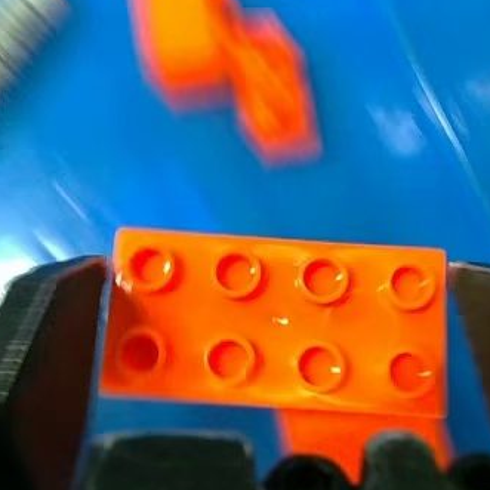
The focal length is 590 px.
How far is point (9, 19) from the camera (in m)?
0.147
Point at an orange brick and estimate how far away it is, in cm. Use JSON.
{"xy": [243, 320], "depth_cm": 9.7}
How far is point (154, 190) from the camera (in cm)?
14.7
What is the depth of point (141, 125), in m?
0.149
